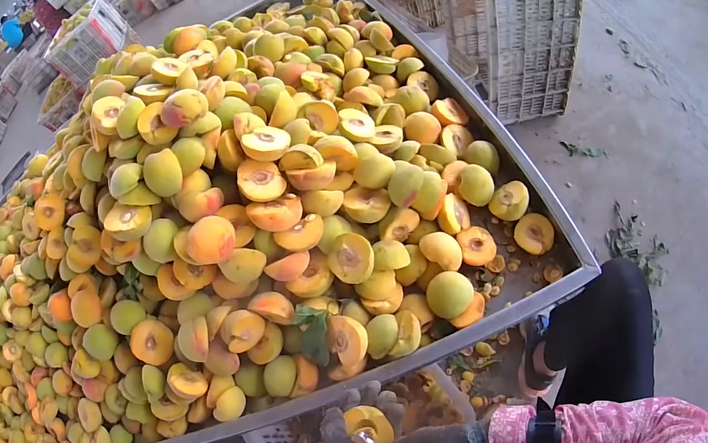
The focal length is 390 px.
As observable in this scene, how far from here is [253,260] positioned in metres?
0.468

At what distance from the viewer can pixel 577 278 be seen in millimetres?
452

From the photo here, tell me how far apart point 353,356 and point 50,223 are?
62.2cm

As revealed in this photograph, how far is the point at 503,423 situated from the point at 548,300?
0.187 metres

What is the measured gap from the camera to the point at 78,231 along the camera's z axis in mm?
526

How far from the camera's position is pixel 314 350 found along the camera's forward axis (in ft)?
1.570

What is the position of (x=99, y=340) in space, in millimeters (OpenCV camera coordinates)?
(-436, 194, 531)

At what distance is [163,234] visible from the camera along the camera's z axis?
18.60 inches

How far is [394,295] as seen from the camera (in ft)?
1.666

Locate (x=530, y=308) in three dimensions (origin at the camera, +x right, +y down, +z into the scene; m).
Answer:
(0.227, 0.103, 0.445)

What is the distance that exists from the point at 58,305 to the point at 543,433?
0.780 m

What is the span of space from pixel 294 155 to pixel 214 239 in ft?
0.480

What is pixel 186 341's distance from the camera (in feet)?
1.533

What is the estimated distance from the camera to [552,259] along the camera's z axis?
20.32 inches

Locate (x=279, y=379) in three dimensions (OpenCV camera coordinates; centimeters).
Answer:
(-10.1, 21.8, 49.3)

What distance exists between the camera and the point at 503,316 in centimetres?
44.4
